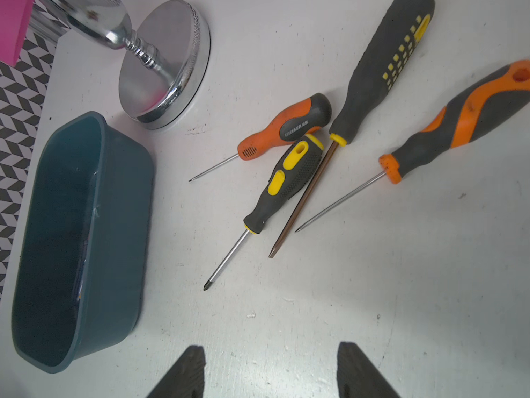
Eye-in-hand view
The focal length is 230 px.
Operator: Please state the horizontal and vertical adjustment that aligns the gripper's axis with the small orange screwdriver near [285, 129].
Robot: You'd move 22 mm right and 65 mm up.
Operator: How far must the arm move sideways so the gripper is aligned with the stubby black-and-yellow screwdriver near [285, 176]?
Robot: It's 21 mm right.
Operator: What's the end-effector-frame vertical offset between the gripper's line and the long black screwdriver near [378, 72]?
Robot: Just 98 mm up.
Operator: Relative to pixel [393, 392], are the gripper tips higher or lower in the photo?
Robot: In the photo, the gripper tips appear higher than pixel [393, 392].
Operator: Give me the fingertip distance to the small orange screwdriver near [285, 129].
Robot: 141 mm, roughly.
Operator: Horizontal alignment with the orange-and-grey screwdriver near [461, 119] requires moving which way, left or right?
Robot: The answer is right.
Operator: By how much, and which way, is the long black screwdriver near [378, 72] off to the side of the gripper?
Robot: Around 75 mm right.
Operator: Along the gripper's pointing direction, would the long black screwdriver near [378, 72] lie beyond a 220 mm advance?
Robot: No
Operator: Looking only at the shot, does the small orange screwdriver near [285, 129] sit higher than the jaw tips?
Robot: Yes.
